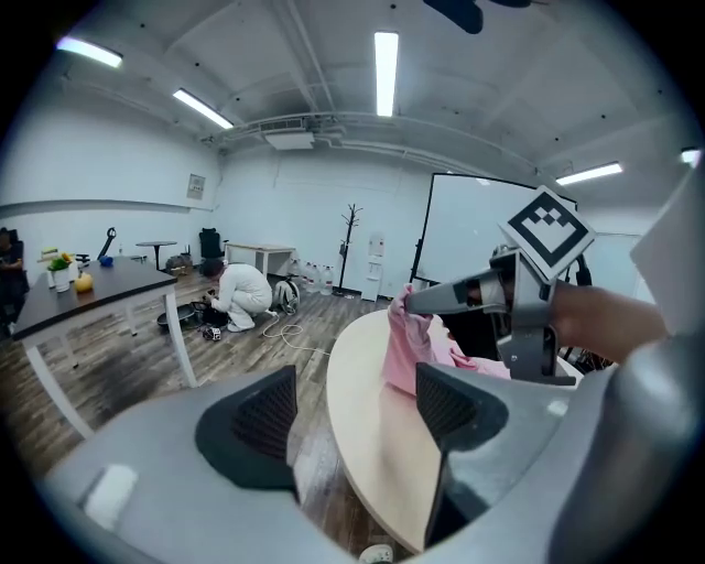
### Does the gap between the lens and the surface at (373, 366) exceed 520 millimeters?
No

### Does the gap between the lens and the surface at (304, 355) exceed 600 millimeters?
Yes

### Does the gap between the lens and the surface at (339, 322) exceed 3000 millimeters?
No

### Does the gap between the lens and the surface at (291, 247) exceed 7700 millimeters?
No

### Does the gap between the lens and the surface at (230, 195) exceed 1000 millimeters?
Yes

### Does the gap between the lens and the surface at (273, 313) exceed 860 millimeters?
Yes

